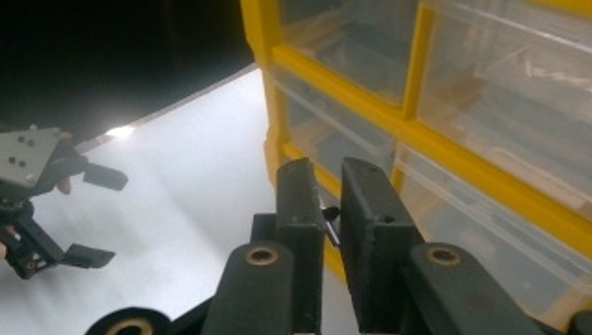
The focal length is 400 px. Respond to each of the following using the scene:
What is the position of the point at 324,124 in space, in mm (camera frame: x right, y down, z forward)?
(21, -32, 300)

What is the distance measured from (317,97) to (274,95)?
5.7cm

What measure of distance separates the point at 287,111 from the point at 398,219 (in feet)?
0.870

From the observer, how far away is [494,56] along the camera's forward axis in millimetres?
168

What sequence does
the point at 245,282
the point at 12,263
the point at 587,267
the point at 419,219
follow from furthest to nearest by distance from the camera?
the point at 12,263 → the point at 419,219 → the point at 587,267 → the point at 245,282

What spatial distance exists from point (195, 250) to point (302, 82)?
0.237 m

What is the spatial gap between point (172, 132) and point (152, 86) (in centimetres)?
8.4

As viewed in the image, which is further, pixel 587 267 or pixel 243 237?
pixel 243 237

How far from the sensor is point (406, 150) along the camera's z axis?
23.2 cm

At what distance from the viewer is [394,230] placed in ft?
0.249

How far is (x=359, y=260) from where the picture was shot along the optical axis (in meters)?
0.083

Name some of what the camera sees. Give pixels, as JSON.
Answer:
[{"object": "small metal pin", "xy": [328, 224]}]

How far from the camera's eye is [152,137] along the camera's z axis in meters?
0.563

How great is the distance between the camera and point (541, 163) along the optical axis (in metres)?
0.175

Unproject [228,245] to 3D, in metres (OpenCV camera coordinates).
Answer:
(-0.073, 0.084, 0.432)

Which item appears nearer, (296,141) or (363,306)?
(363,306)

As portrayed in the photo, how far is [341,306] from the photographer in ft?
1.232

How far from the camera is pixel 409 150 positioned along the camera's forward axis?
229mm
